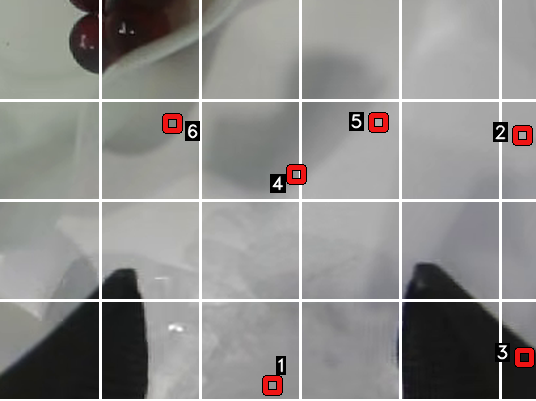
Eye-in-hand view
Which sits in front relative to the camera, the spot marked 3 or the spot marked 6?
the spot marked 3
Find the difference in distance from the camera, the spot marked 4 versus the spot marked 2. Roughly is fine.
0.03m
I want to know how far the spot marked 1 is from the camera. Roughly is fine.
0.18m
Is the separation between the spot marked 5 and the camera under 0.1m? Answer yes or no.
no
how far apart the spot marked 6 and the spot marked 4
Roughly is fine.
0.05m
